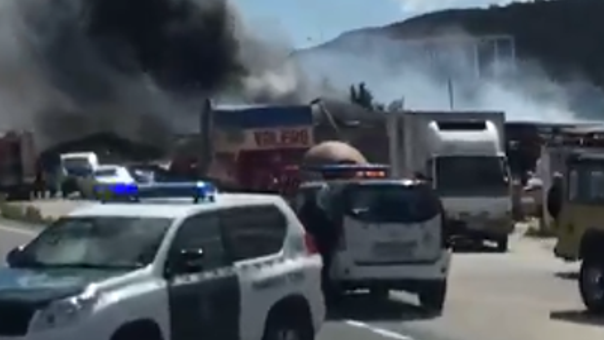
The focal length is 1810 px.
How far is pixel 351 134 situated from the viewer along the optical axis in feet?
178

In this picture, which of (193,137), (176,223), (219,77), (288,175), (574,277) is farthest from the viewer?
(219,77)

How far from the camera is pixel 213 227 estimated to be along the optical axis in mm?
14699

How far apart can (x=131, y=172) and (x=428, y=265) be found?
40.5 metres

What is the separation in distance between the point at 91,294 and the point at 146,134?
6608cm

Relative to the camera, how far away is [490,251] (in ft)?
127

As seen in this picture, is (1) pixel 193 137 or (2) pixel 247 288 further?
(1) pixel 193 137

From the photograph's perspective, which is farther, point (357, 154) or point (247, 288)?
point (357, 154)

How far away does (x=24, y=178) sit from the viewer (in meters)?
74.3

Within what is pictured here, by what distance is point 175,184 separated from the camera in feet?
51.1

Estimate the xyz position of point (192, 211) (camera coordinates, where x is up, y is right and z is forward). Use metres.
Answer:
(-0.33, -0.88, 14.52)

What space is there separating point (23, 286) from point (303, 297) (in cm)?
309

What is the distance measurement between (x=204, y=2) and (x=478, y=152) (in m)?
39.4

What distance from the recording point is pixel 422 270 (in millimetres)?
23758

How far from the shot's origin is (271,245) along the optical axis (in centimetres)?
1539

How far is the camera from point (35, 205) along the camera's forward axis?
6585 cm

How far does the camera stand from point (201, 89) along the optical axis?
78.2 metres

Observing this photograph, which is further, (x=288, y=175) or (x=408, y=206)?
(x=288, y=175)

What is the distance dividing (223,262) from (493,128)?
2774 centimetres

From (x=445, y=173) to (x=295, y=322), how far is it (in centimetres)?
2477

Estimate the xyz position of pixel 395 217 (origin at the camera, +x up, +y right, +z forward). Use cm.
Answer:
(-63, 123, 2383)

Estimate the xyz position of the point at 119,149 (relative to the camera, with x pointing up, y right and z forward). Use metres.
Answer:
(0.89, -7.96, 78.79)

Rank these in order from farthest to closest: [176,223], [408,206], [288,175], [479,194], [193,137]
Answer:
1. [193,137]
2. [288,175]
3. [479,194]
4. [408,206]
5. [176,223]
